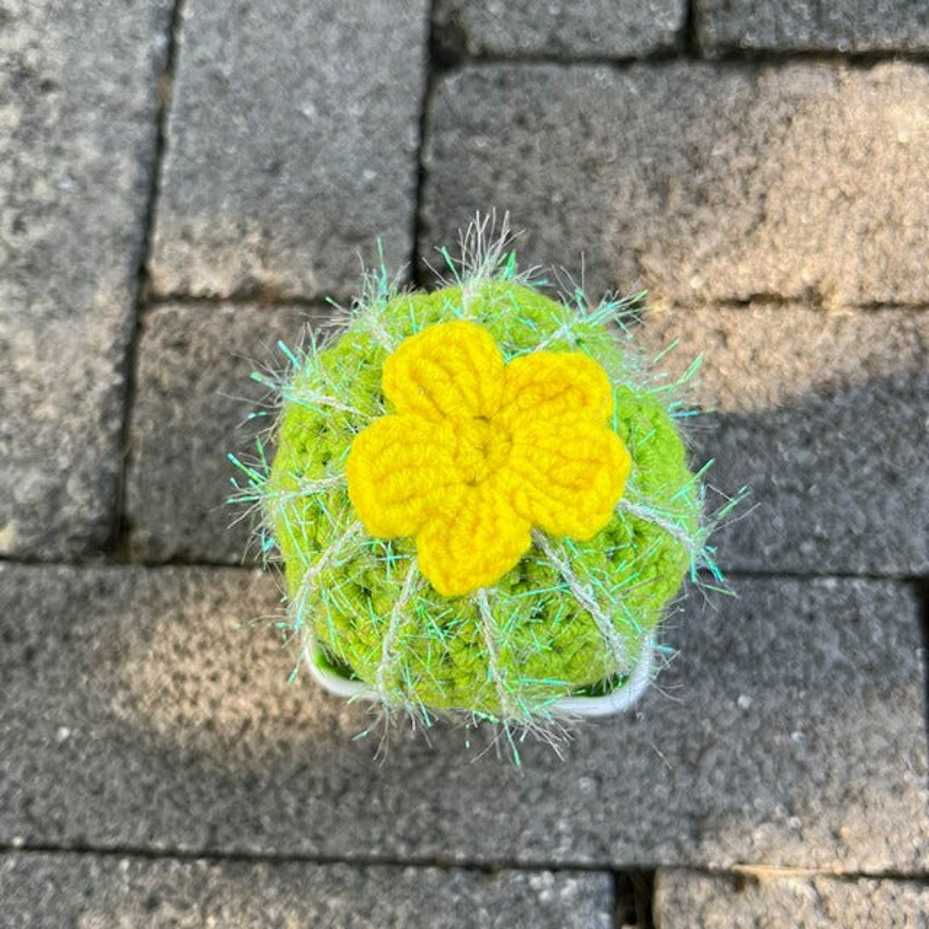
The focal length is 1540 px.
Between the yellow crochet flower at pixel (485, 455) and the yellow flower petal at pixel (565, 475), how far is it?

16 mm

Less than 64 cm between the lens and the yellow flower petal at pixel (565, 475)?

Yes

